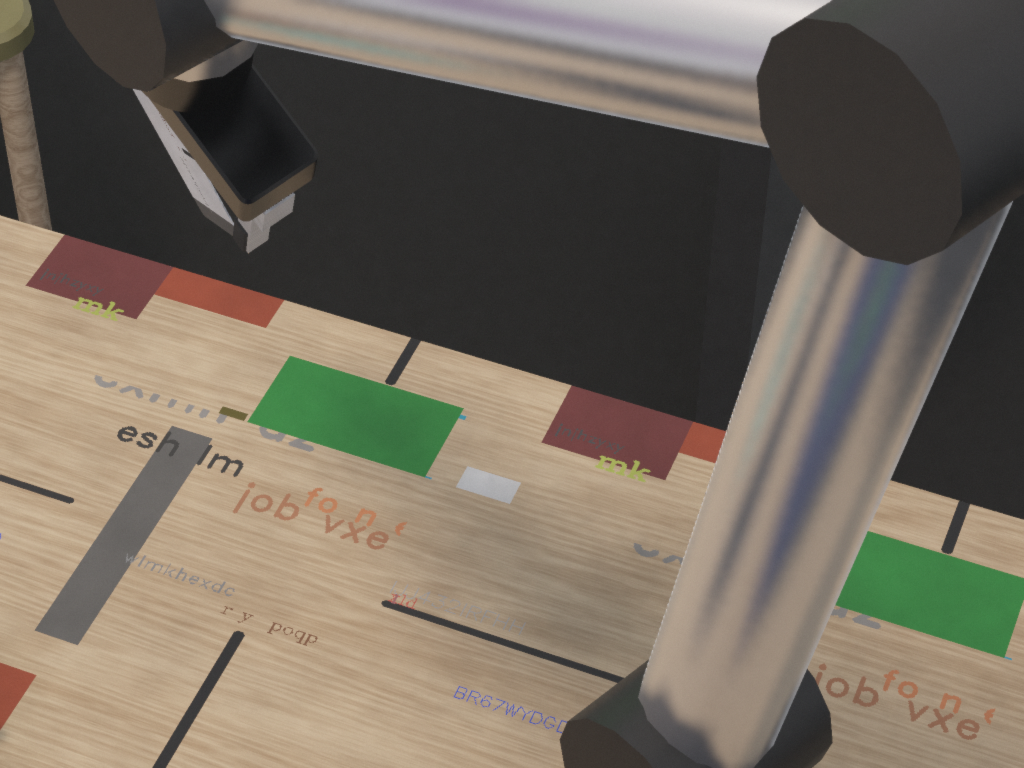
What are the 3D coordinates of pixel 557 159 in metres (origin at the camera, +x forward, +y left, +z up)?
(2.726, -0.049, 0.241)

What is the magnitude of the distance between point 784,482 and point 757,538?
41mm

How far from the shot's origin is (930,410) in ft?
8.133

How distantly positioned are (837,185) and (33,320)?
81.6 centimetres

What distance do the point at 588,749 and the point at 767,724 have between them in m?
0.095

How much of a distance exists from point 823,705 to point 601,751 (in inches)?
4.18

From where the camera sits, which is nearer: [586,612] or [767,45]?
[767,45]

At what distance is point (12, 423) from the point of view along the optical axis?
1.476 meters

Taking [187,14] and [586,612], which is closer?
[187,14]

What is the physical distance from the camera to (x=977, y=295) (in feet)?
8.497

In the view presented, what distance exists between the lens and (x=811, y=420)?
929mm

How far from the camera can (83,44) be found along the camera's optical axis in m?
1.039

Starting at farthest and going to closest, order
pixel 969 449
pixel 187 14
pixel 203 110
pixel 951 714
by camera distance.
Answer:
pixel 969 449 → pixel 951 714 → pixel 203 110 → pixel 187 14

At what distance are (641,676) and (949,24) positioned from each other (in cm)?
46.9

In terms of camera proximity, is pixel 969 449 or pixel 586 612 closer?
pixel 586 612

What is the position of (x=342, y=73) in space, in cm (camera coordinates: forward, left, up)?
(282.0, 18.8, 34.5)

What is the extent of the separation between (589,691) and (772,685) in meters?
0.276

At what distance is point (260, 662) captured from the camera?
1359 mm

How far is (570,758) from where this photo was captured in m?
1.189

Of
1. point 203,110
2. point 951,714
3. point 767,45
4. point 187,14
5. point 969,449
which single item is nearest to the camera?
point 767,45

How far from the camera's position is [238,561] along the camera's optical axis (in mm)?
1407

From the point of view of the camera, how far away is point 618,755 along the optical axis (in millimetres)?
1149

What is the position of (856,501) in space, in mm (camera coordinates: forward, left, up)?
(972, -132, -45)
